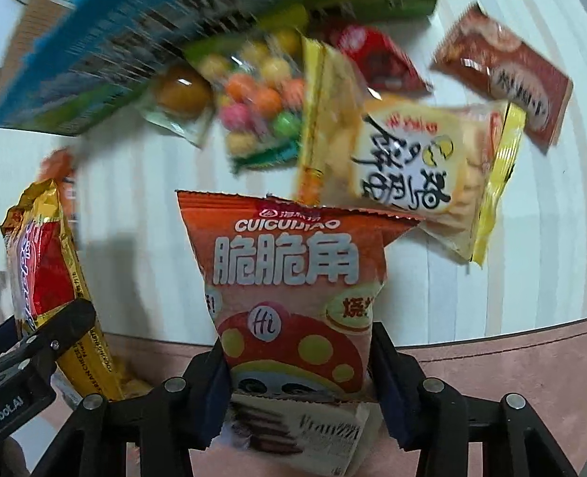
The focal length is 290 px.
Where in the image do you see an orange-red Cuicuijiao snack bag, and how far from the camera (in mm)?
[291, 282], 83 mm

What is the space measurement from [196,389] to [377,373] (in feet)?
0.188

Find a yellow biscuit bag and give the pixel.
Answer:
(410,164)

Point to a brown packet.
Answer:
(509, 74)

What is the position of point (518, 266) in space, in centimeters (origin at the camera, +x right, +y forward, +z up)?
(14.0, 14.2, -1.6)

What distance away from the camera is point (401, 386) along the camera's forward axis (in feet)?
0.235

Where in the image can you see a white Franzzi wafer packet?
[306,438]

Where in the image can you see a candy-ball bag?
[258, 108]

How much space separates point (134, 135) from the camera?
8.35 inches

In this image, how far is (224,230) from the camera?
0.090 m

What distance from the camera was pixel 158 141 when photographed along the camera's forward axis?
20.7cm

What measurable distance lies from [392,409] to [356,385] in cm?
1.5

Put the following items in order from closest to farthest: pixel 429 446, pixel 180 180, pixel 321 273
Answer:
1. pixel 429 446
2. pixel 321 273
3. pixel 180 180

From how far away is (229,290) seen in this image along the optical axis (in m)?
0.087

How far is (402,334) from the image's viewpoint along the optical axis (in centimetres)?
17.0

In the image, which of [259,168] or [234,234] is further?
[259,168]

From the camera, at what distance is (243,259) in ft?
0.284

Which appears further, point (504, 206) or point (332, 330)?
point (504, 206)

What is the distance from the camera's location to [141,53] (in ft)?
0.459

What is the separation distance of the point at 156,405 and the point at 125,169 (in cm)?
21.8

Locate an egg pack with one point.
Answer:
(183, 93)

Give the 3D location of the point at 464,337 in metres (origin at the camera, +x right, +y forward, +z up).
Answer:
(0.112, 0.159, -0.064)

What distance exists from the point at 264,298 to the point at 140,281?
191 millimetres
